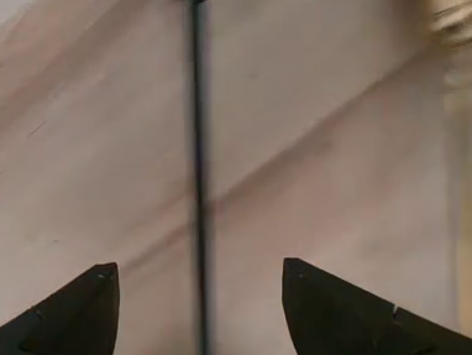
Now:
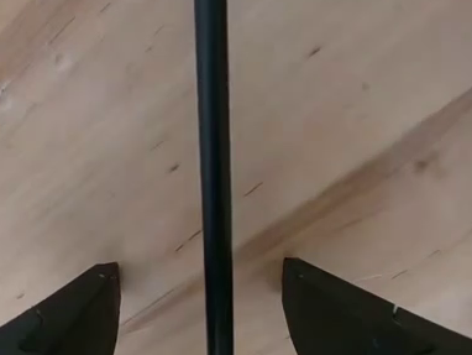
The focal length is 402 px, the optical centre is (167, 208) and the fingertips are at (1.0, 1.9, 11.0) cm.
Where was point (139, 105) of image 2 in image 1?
[144, 106]
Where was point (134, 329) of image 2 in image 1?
[136, 267]
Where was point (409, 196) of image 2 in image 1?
[313, 172]
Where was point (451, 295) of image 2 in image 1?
[346, 239]
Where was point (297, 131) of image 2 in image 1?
[242, 127]
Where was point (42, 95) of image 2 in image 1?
[78, 100]
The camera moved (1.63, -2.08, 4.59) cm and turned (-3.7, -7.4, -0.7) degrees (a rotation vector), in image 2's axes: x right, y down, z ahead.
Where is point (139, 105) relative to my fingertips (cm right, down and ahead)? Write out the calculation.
Match in image 1: (144, 106)
Lens distortion: small
With the camera's turn undone = (144, 106) rotated by (3.7, 7.4, 0.7) degrees = (198, 78)
Parallax in x = 198 − 139 = 59 px
Pixels from centre = 198 − 167 = 31 px
Depth = (focal length × move right − pixels from centre × move ahead) ÷ parallax = (402 × 1.63 − 31 × 4.59) ÷ 59 = (655.26 − 142.29) ÷ 59 = 512.97 ÷ 59 = 8.7 cm
Right of the camera = (x − centre x) × depth ÷ focal length = (139 − 167) × 8.7 ÷ 402 = -0.6 cm
Down from the camera = (y − centre y) × depth ÷ focal length = (105 − 208) × 8.7 ÷ 402 = -2.2 cm
Offset = (right, down, depth) − fingertips = (-0.6, -2.2, 8.7) − (1.0, 1.9, 11.0) = (-1.6, -4.1, -2.3) cm
Between the fingers? no
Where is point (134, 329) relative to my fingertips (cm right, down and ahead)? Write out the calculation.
Match in image 1: (136, 267)
Lens distortion: small
With the camera's turn undone = (136, 267) rotated by (3.7, 7.4, 0.7) degrees = (187, 241)
Parallax in y = 241 − 329 = -88 px
Pixels from centre = 241 − 208 = 33 px
Depth = (focal length × move down − pixels from centre × move ahead) ÷ parallax = (402 × (-2.08) − 33 × 4.59) ÷ (-88) = (-836.16 − 151.47) ÷ (-88) = -987.63 ÷ (-88) = 11.2 cm
Right of the camera = (x − centre x) × depth ÷ focal length = (134 − 167) × 11.2 ÷ 402 = -0.9 cm
Down from the camera = (y − centre y) × depth ÷ focal length = (329 − 208) × 11.2 ÷ 402 = 3.4 cm
Offset = (right, down, depth) − fingertips = (-0.9, 3.4, 11.2) − (1.0, 1.9, 11.0) = (-1.9, 1.5, 0.2) cm
Between the fingers? maybe
